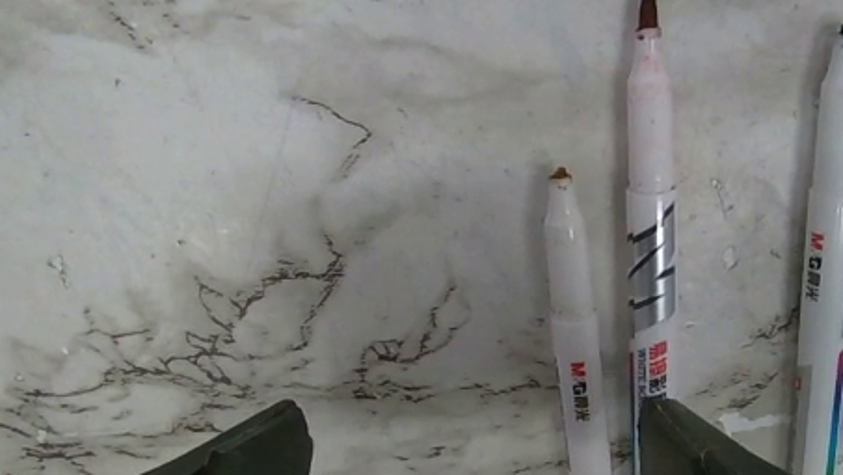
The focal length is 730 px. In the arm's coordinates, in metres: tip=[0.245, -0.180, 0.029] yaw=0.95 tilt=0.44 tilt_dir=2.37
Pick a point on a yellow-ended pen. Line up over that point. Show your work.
Yellow-ended pen: pixel (579, 427)
Going straight down, the gripper lands at: (469, 373)
Gap right in the image ≈ 0.025 m
Gap up in the image ≈ -0.011 m
Image right, in the arm's axes = (cos(yaw), sin(yaw)) = (cos(0.95), sin(0.95)) = (0.582, 0.813)
Image up, in the arm's axes = (-sin(yaw), cos(yaw)) = (-0.813, 0.582)
Move = gap right * image right + gap up * image up = 0.025 * (0.582, 0.813) + (-0.011) * (-0.813, 0.582) = (0.023, 0.014) m
Target = tip + move = (0.245, -0.180) + (0.023, 0.014) = (0.268, -0.166) m
Length of the move = sqrt(0.023^2 + 0.014^2) = 0.027 m
Already lined up (within 0.02 m)? 0.027 >= 0.02, so no
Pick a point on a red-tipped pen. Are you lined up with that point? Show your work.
Red-tipped pen: pixel (650, 239)
Going straight down, the gripper lands at: (469, 373)
Gap right in the image ≈ 0.036 m
Gap up in the image ≈ 0.034 m
Image right, in the arm's axes = (cos(yaw), sin(yaw)) = (cos(0.95), sin(0.95)) = (0.582, 0.813)
Image up, in the arm's axes = (-sin(yaw), cos(yaw)) = (-0.813, 0.582)
Move = gap right * image right + gap up * image up = 0.036 * (0.582, 0.813) + 0.034 * (-0.813, 0.582) = (-0.007, 0.049) m
Target = tip + move = (0.245, -0.180) + (-0.007, 0.049) = (0.238, -0.131) m
Length of the move = sqrt((-0.007)^2 + 0.049^2) = 0.049 m
Lined up (within 0.02 m)? 0.049 >= 0.02, so no
